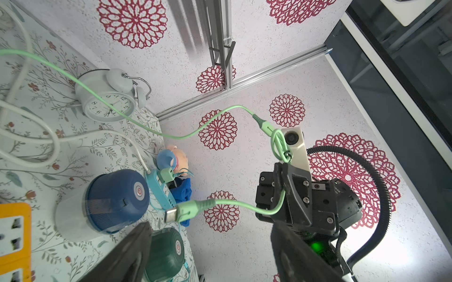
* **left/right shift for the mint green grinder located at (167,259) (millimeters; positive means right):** -88
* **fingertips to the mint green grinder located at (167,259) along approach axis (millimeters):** 106
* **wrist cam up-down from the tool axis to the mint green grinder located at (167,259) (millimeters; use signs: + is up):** -231
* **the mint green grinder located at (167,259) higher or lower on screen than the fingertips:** lower
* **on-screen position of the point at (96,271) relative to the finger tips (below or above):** below
